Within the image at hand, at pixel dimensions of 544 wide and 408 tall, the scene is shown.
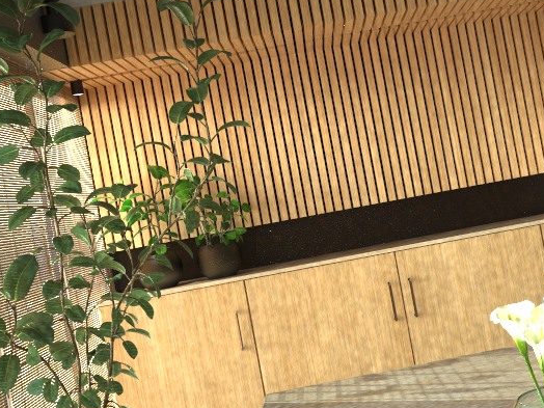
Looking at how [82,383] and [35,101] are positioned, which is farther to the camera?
[35,101]

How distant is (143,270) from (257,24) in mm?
2236

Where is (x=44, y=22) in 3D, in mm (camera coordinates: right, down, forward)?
(-1549, -1247, 6495)

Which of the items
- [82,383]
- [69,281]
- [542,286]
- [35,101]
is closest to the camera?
[69,281]

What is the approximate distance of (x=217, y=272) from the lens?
25.1 feet

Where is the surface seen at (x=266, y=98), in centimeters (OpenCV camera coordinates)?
(-5, -93, 809)

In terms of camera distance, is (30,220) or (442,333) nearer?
(30,220)

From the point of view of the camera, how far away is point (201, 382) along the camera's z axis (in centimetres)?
752

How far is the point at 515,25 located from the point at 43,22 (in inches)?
158

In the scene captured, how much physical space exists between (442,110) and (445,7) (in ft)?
3.89

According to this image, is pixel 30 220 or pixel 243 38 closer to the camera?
pixel 30 220

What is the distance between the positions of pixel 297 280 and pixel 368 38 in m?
2.34

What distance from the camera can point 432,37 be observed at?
803 centimetres

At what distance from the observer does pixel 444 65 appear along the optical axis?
315 inches

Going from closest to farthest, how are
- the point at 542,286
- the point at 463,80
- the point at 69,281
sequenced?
the point at 69,281, the point at 542,286, the point at 463,80

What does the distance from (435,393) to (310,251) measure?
15.5 feet

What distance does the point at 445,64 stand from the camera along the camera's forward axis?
317 inches

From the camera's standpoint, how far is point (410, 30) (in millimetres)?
7863

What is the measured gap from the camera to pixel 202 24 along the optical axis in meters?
6.97

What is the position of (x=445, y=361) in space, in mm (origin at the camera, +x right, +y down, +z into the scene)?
(790, 719, 4146)

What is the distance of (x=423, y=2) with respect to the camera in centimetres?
688

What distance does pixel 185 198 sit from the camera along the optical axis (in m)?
7.77

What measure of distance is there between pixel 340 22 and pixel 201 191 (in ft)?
6.73
